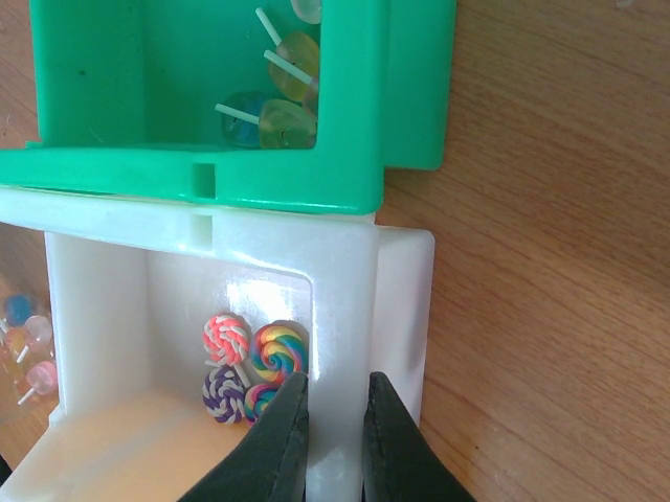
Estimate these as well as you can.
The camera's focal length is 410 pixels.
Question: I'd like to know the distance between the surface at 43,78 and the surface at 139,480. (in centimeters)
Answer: 16.0 centimeters

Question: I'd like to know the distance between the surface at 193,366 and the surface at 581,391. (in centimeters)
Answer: 16.1 centimeters

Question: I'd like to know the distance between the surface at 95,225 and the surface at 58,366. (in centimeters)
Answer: 12.6 centimeters

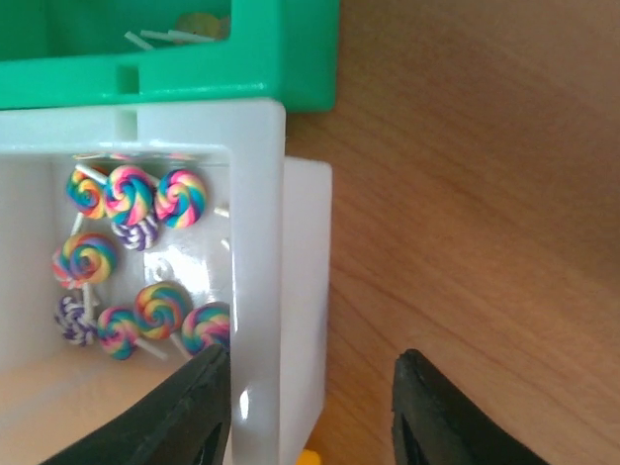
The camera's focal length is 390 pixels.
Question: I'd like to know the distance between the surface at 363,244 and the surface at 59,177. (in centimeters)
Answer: 15.0 centimeters

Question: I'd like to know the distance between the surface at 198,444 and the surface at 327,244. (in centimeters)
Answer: 9.4 centimeters

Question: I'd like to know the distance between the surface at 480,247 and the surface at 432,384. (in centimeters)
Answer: 8.3 centimeters

